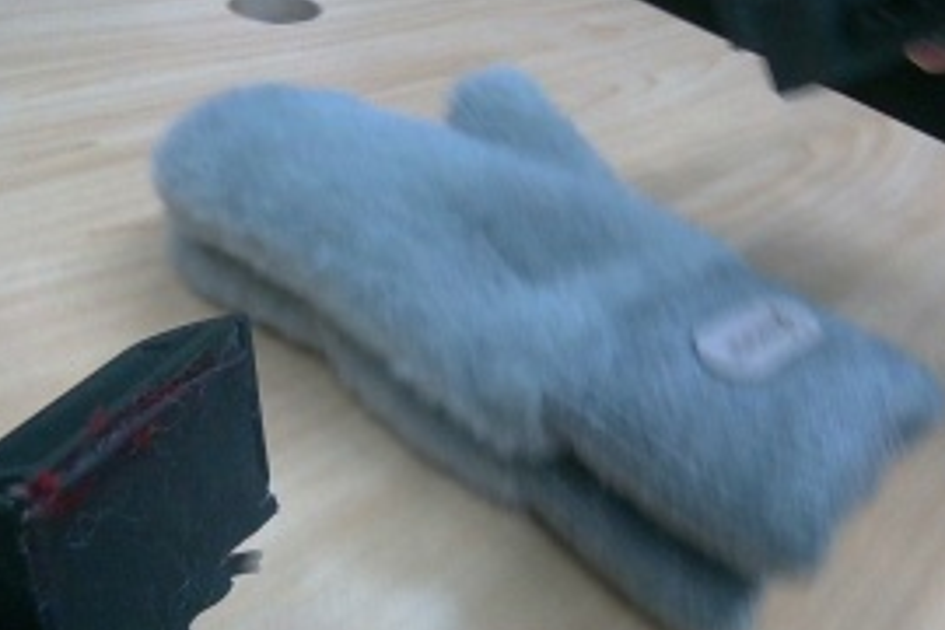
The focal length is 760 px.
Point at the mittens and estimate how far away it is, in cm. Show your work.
Location: (516, 302)
Edges: (423, 452), (618, 182)
Apparent size = √((618 − 423)² + (452 − 182)²) = 333 px
True size ≈ 9.4 cm
Distance from the camera = focal length × true size / apparent size = 760 × 9.4 / 333 = 21.5 cm
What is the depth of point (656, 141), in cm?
38.2
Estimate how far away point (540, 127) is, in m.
0.231
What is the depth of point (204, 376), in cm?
7.6
